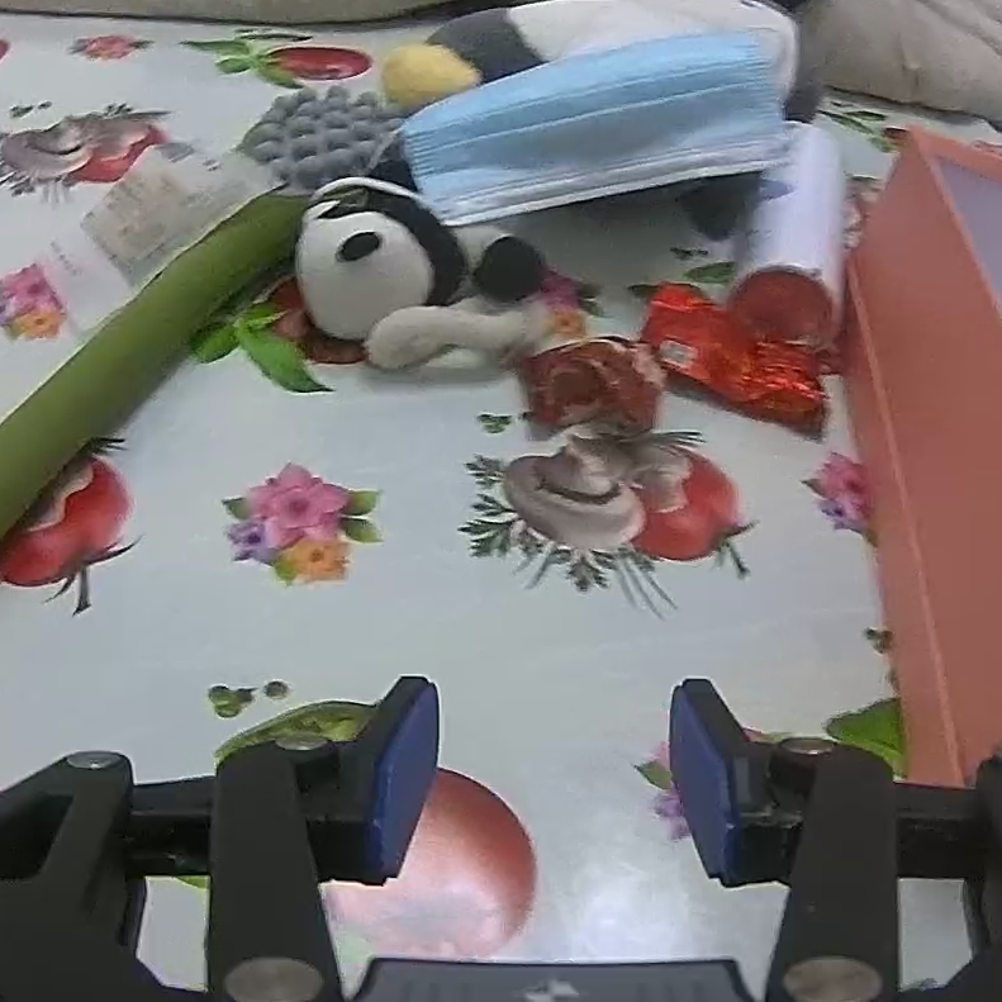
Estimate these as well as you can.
Q1. If this photo were printed on thin paper and viewed from the front, which side would the blue face mask located at (688, 105) be on, right or left?
A1. Right.

Q2. If the arm must grab whichever item is horizontally nearer the left edge of the image, which does it take, the blue face mask located at (688, 105) or the small panda plush located at (385, 271)?
A2. The small panda plush.

